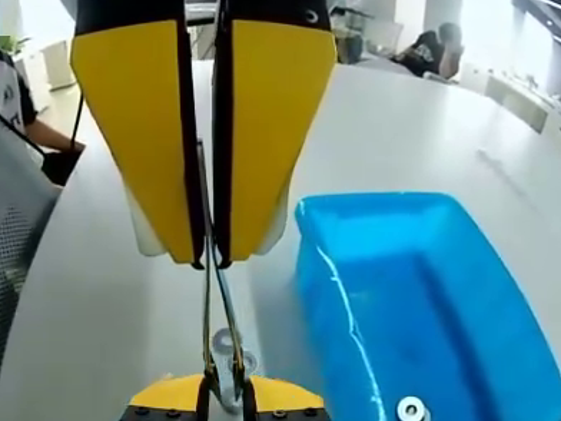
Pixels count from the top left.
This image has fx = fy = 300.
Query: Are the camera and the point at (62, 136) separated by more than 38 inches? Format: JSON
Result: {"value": false}
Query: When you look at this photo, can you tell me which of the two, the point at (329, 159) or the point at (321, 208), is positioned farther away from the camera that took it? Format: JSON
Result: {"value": "point at (329, 159)"}
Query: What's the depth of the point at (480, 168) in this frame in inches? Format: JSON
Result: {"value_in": 14.3}
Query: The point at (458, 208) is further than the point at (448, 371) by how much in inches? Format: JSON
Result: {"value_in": 1.6}
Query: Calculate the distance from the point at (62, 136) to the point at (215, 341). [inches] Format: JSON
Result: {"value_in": 32.9}
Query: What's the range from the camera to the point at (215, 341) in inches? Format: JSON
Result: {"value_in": 5.8}
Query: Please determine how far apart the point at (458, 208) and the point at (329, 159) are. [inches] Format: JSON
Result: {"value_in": 6.1}
